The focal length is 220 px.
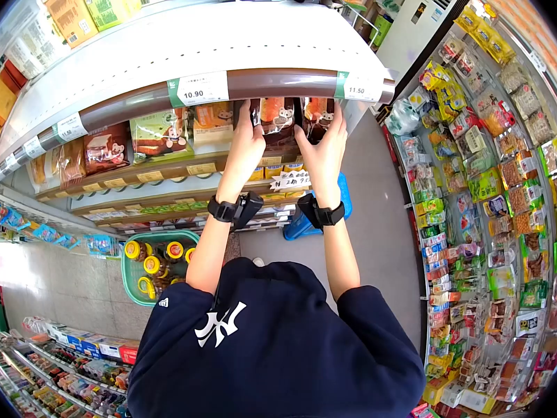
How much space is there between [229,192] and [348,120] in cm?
27.0

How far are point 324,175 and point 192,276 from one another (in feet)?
0.99

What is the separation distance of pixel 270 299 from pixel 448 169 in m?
1.70

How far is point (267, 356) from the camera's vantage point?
0.682 feet

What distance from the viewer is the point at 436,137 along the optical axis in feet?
4.32

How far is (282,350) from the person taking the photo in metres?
0.22

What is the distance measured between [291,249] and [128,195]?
1.24m

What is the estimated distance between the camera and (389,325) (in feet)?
0.92

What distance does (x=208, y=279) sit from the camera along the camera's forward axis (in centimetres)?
37.5

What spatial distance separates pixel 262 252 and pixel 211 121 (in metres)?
1.22

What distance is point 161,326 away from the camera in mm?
261

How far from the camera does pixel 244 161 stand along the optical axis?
32.5cm

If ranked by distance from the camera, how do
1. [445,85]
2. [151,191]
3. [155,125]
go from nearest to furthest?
[155,125] < [151,191] < [445,85]

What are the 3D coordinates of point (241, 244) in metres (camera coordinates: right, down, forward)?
(-0.264, 0.257, 1.505)

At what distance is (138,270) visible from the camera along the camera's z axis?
819 mm

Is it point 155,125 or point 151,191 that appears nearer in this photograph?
point 155,125

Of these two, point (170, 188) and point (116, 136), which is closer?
point (116, 136)

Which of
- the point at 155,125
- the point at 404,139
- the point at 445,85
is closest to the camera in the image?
the point at 155,125

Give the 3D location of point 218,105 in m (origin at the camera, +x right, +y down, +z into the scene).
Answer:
(-0.118, -0.207, 0.382)

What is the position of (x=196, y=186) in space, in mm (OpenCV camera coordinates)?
(-222, -62, 554)

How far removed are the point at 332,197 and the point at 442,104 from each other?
1542 millimetres

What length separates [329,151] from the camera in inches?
13.85
